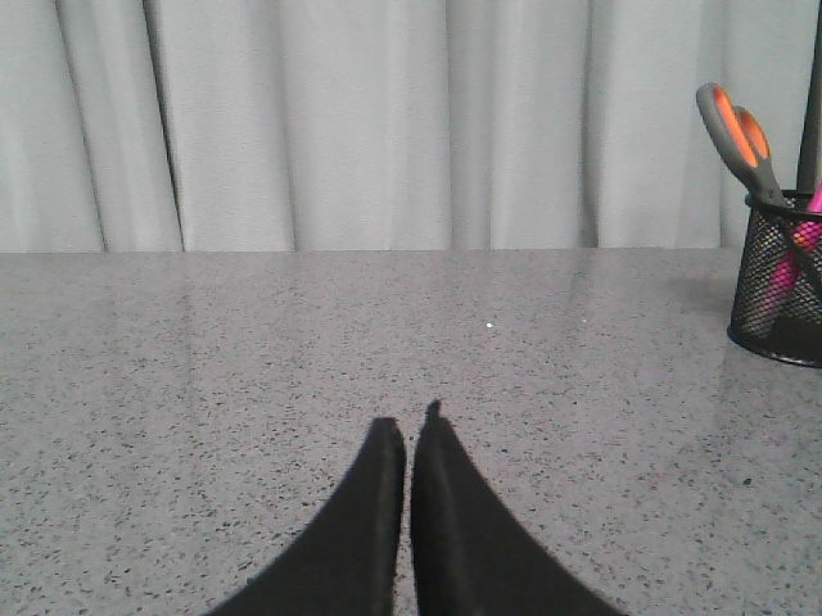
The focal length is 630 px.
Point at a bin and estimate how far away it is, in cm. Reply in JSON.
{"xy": [778, 276], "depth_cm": 39.5}
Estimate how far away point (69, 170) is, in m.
0.58
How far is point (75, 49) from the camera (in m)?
0.56
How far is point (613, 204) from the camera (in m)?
0.65
